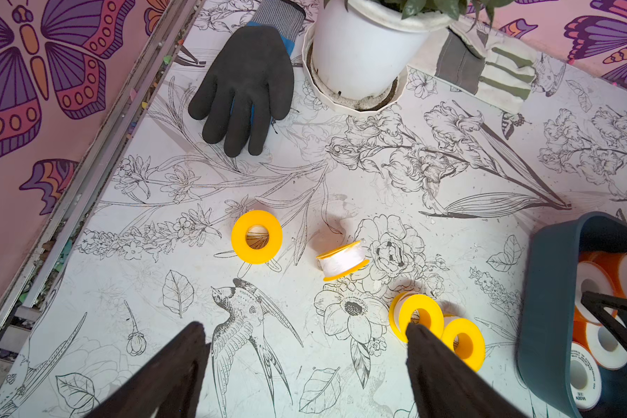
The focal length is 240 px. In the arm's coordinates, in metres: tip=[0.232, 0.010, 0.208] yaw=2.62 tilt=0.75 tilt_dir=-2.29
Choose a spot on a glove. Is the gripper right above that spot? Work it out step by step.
Glove: pixel (245, 91)
Where the gripper would land: (279, 292)
Gap right in the picture ≈ -0.053 m
Gap up in the picture ≈ 0.236 m
Picture right, in the arm's axes = (cos(yaw), sin(yaw)) = (cos(2.62), sin(2.62)) = (-0.867, 0.498)
Picture up, in the arm's axes = (-sin(yaw), cos(yaw)) = (-0.498, -0.867)
Move = gap right × picture right + gap up × picture up = -0.053 × (-0.867, 0.498) + 0.236 × (-0.498, -0.867) = (-0.072, -0.231) m
New position = tip + move = (0.232, 0.010) + (-0.072, -0.231) = (0.160, -0.221) m
Length of the move = √((-0.072)² + (-0.231)²) = 0.242 m
Lined up (within 0.02 m)? 0.242 ≥ 0.02, so no
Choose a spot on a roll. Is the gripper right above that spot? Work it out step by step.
Roll: pixel (583, 371)
Where the gripper would land: (279, 292)
Gap right in the picture ≈ 0.382 m
Gap up in the picture ≈ -0.092 m
Picture right, in the arm's axes = (cos(yaw), sin(yaw)) = (cos(2.62), sin(2.62)) = (-0.867, 0.498)
Picture up, in the arm's axes = (-sin(yaw), cos(yaw)) = (-0.498, -0.867)
Move = gap right × picture right + gap up × picture up = 0.382 × (-0.867, 0.498) + (-0.092) × (-0.498, -0.867) = (-0.285, 0.270) m
New position = tip + move = (0.232, 0.010) + (-0.285, 0.270) = (-0.053, 0.280) m
Length of the move = √((-0.285)² + 0.270²) = 0.393 m
Lined up (within 0.02 m)? 0.393 ≥ 0.02, so no
